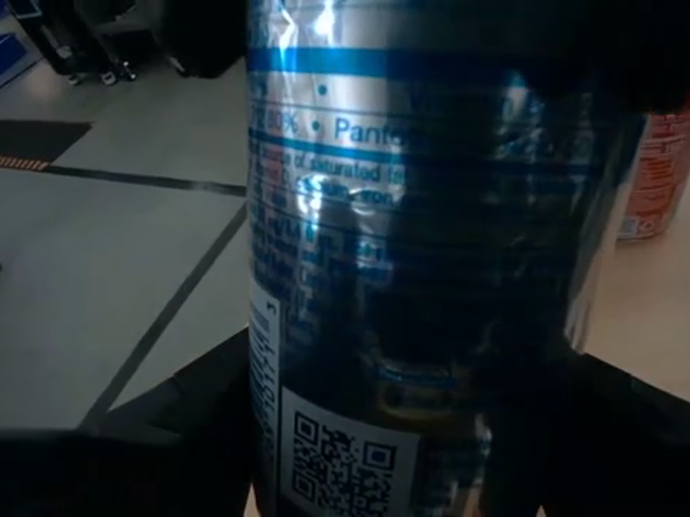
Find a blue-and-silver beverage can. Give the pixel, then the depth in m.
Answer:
(370,246), 0.057 m

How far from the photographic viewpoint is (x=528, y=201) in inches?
2.17

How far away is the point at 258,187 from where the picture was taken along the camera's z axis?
0.067 meters

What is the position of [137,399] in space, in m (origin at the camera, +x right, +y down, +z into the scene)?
(-0.030, 0.020, 0.067)

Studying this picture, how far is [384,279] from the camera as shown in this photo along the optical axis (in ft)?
0.190

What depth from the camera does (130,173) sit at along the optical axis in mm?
2742

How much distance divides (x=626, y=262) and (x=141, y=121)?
11.201 feet

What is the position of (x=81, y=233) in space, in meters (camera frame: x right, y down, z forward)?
(-1.379, -0.131, 2.418)

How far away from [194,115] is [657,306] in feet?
10.378

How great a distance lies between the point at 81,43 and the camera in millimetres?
3396

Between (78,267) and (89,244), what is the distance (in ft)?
0.499

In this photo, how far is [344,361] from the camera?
0.062 metres

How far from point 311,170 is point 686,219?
1.180ft

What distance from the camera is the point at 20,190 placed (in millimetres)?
2936

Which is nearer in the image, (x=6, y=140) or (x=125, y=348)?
(x=125, y=348)

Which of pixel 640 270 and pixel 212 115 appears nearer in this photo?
pixel 640 270

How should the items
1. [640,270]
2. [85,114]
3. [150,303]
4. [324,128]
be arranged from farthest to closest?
[85,114] > [150,303] > [640,270] > [324,128]

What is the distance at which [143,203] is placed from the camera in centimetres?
247.0
